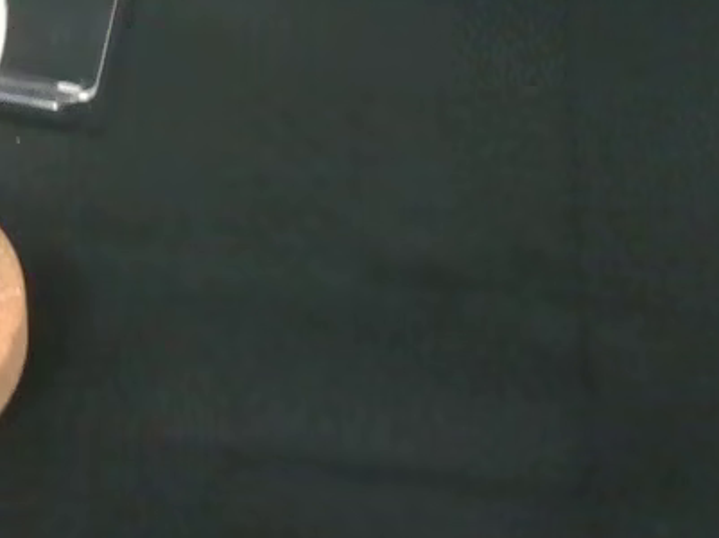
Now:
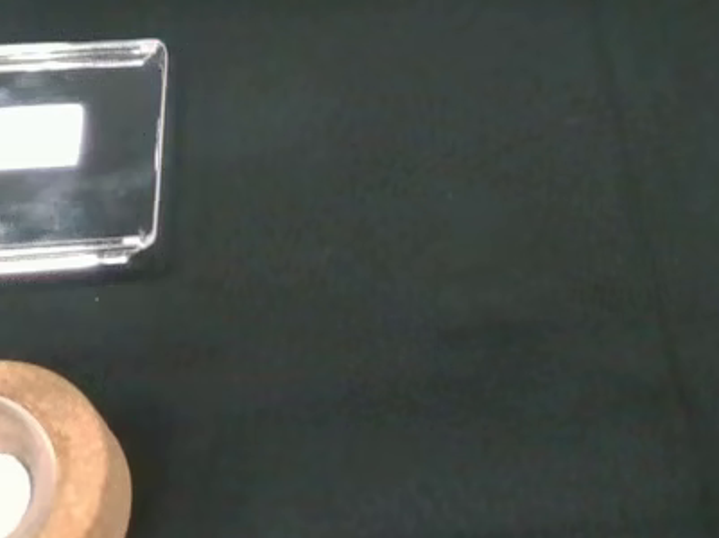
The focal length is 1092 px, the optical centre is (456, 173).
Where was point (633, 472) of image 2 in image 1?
[528, 433]
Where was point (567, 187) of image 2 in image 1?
[513, 150]
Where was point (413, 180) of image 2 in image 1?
[367, 104]
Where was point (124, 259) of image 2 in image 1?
[55, 105]
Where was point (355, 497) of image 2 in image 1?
[259, 402]
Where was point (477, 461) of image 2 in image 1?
[384, 392]
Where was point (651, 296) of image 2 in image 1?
[572, 272]
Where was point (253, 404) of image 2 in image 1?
[169, 287]
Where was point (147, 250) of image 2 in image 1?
[85, 103]
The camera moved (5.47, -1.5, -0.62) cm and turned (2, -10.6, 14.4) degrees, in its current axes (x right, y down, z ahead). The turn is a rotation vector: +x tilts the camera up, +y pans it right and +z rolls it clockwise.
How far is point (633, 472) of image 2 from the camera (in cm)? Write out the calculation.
In image 1: (528, 433)
Lens distortion: small
Without the rotation = (528, 433) rotated by (-2, 10.6, -14.4) degrees = (806, 430)
Shift in x = 806 - 633 = 173 px
Pixels from centre = 806 - 456 = 350 px
Depth = (focal length × move right - pixels from centre × move ahead) / shift = (1092 × 5.47 - 350 × (-0.62)) / 173 = (5973.24 - (-217)) / 173 = 6190.24 / 173 = 35.8 cm
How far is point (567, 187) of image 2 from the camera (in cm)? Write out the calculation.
In image 1: (513, 150)
Lens distortion: small
Without the rotation = (513, 150) rotated by (-2, 10.6, -14.4) degrees = (715, 148)
Shift in x = 715 - 567 = 148 px
Pixels from centre = 715 - 456 = 259 px
Depth = (focal length × move right - pixels from centre × move ahead) / shift = (1092 × 5.47 - 259 × (-0.62)) / 148 = (5973.24 - (-160.58)) / 148 = 6133.82 / 148 = 41.4 cm
